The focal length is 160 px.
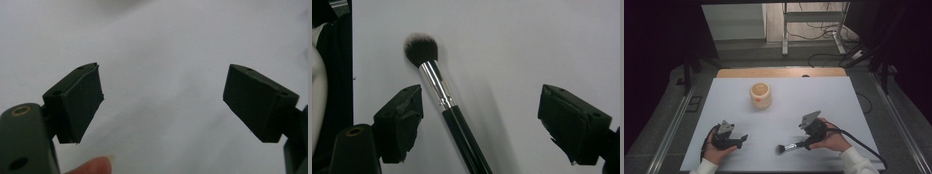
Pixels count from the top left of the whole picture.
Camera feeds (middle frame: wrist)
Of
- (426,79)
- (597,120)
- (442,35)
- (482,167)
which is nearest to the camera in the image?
(597,120)

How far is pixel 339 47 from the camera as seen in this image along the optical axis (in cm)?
26.3

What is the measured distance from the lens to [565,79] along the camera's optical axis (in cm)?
16.5

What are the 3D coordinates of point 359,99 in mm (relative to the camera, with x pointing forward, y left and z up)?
(164, 111, -12)

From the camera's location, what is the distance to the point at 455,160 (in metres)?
0.144

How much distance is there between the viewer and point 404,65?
174 millimetres

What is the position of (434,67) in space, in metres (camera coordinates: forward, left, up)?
(0.152, 0.030, 0.019)

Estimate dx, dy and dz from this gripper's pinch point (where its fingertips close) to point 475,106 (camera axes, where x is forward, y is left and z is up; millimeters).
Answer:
(46, -1, -11)

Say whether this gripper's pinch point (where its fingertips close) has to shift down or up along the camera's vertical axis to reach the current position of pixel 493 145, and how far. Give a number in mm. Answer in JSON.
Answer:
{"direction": "down", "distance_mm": 46}

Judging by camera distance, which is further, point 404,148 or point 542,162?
point 542,162

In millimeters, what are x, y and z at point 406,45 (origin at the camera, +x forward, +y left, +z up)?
(156, 58, 42)

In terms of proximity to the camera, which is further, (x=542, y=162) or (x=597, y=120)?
(x=542, y=162)

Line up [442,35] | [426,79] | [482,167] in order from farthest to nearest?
[442,35]
[426,79]
[482,167]

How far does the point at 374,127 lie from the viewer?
67 millimetres

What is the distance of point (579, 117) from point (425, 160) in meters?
0.127

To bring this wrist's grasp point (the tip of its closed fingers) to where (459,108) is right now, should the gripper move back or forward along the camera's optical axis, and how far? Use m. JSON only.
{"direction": "forward", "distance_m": 0.032}

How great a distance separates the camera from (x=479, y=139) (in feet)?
0.487

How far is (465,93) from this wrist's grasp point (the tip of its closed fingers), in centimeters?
5.1

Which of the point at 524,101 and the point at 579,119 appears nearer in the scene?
the point at 579,119

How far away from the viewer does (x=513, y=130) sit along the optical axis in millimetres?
150

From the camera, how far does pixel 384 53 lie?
0.180m

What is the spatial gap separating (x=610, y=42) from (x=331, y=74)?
381 millimetres

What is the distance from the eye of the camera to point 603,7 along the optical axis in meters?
0.193

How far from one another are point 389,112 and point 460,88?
0.100m

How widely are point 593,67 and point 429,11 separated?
0.198 metres

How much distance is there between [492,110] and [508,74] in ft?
0.139

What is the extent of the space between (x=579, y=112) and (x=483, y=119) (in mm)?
94
